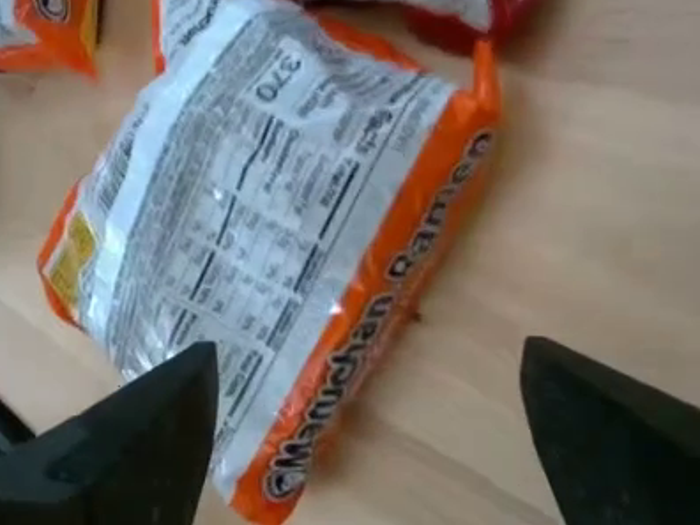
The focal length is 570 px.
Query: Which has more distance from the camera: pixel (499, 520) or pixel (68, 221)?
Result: pixel (68, 221)
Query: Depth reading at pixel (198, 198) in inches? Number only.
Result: 5.3
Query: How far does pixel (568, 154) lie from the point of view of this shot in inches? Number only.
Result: 5.1
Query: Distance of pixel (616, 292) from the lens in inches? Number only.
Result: 4.9
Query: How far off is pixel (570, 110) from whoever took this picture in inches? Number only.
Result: 5.1
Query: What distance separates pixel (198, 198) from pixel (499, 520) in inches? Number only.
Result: 4.1
